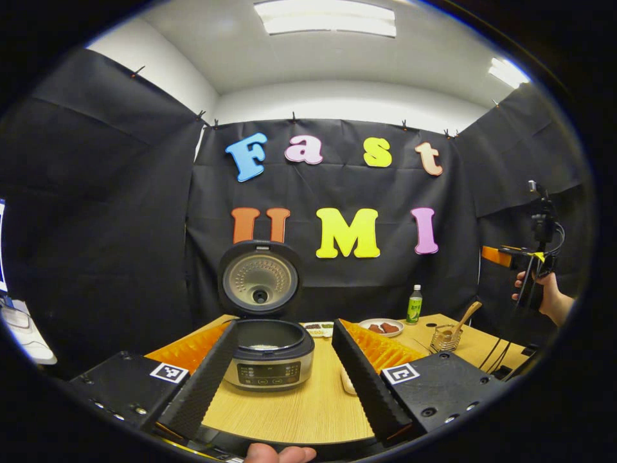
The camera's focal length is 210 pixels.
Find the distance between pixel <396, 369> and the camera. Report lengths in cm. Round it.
That's 7 cm.
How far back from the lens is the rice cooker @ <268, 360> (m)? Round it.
Around 0.29 m.
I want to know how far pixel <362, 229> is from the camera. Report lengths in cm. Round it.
Looks like 103 cm.
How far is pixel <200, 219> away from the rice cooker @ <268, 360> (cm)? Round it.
Around 94 cm.
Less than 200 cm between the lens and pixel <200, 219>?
yes
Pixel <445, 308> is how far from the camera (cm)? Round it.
Estimated at 87 cm.
